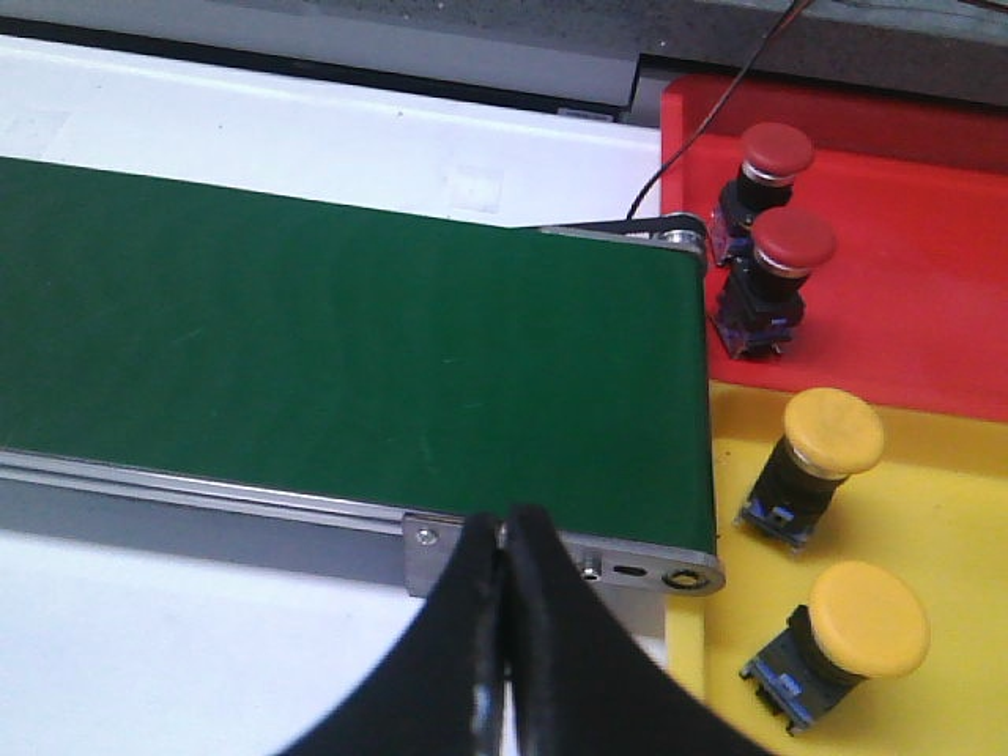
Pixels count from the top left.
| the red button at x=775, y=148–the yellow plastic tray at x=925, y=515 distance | 18.9 cm |
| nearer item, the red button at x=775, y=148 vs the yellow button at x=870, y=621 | the yellow button |
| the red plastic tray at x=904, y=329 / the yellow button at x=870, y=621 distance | 23.2 cm |
